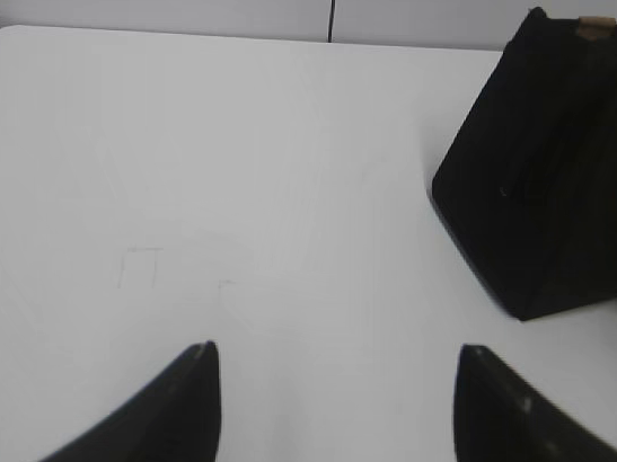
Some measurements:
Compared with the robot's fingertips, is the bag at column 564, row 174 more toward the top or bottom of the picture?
top
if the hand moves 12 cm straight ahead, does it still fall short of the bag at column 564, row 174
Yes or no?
yes
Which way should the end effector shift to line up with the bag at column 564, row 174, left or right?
right
